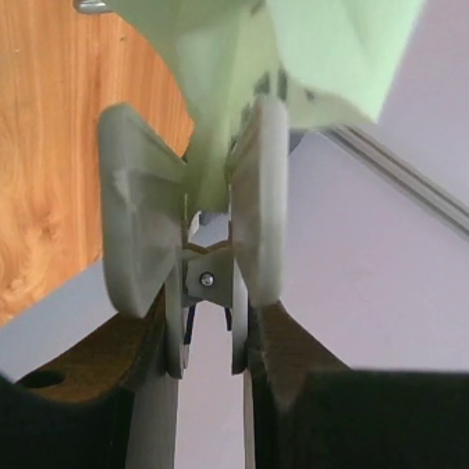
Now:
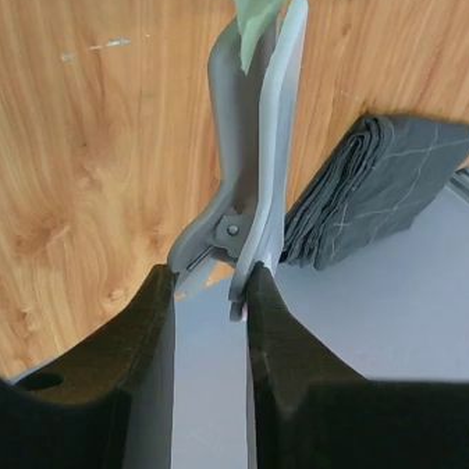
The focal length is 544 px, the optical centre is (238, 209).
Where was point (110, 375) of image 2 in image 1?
on the gripper
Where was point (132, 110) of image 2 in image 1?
[10, 120]
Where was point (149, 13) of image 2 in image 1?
[16, 29]
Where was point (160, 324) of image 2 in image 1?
on the gripper
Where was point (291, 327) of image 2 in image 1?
on the gripper
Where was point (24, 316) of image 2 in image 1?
out of view
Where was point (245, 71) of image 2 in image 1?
moved
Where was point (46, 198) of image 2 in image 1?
out of view
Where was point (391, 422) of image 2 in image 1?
on the gripper
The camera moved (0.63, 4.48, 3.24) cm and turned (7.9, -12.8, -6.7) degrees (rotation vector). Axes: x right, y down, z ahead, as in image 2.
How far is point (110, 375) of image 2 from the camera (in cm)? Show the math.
In image 1: it moves with the camera, so can't triangulate
Depth by eye ≈ 7.5 cm
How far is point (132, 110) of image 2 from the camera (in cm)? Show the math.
In image 1: (10, 120)
Lens distortion: small
With the camera's turn undone = (10, 120) rotated by (-7.9, 12.8, 6.7) degrees = (151, 182)
Shift in y = 182 - 110 = 72 px
Pixels from centre = 182 - 209 = -27 px
Depth = (focal length × move down - pixels from centre × move ahead) / shift = (544 × 4.48 - (-27) × 3.24) / 72 = (2437.12 - (-87.48)) / 72 = 2524.6 / 72 = 35.1 cm
